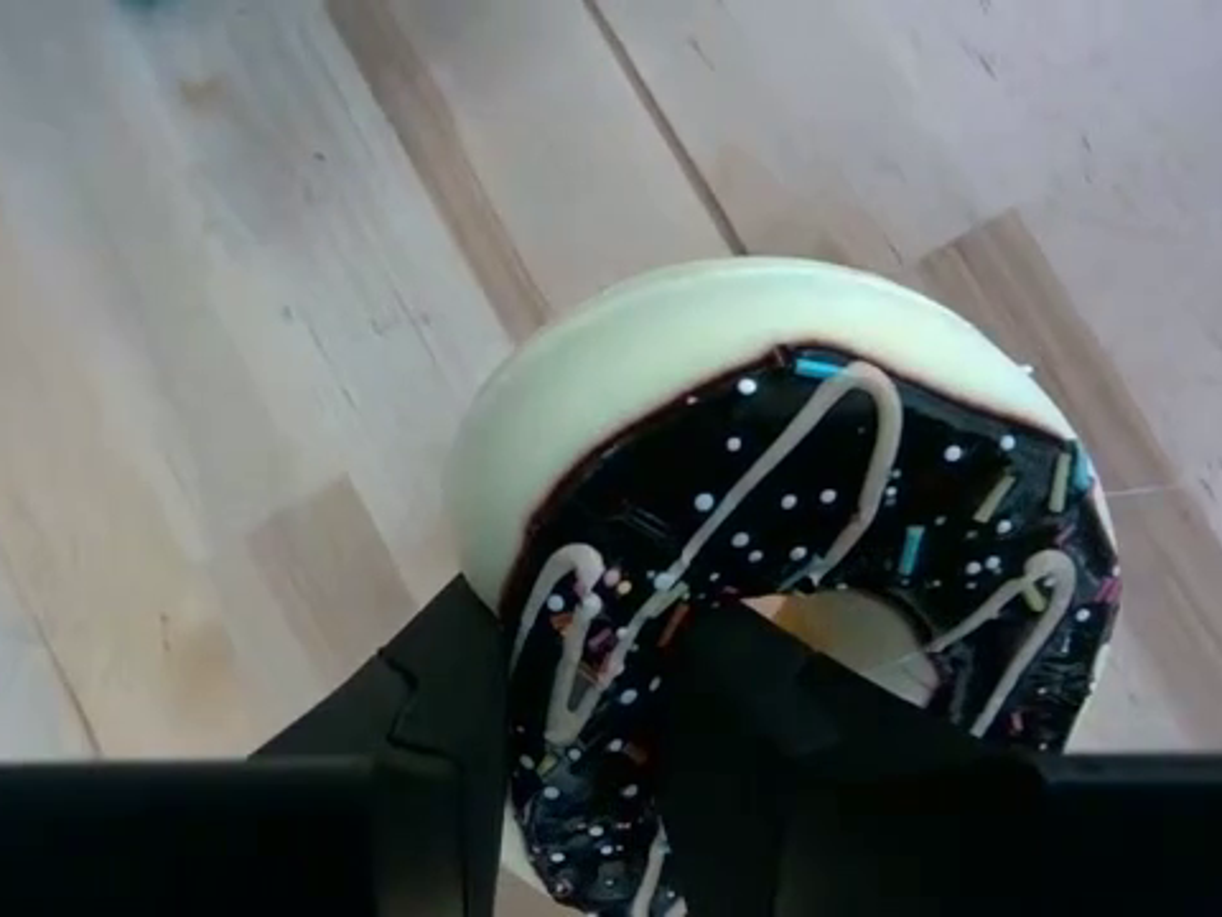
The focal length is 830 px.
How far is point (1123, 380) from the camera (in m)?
0.14
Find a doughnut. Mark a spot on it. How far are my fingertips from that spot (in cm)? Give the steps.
Where the fingertips would meet: at (589, 593), depth ≈ 10.9 cm
Doughnut: at (762, 436), depth ≈ 7.3 cm
Forward = object depth − fingertip depth = 7.3 − 10.9 = -3.6 cm
Right of the fingertips ≈ 1.2 cm
Down from the fingertips ≈ -2.0 cm
Distance = √(forward² + right² + down²) = √((-3.6)² + 1.2² + (-2.0)²) = 4.3 cm
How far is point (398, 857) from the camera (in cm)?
4.1
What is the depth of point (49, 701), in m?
0.19
